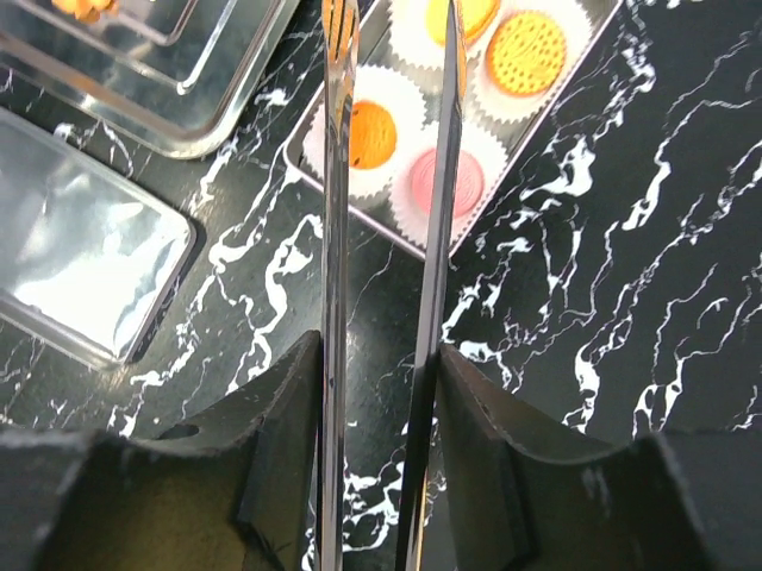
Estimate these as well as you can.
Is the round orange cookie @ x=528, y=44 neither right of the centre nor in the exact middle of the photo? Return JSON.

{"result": "no"}

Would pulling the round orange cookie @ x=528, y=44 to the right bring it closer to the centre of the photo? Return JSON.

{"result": "no"}

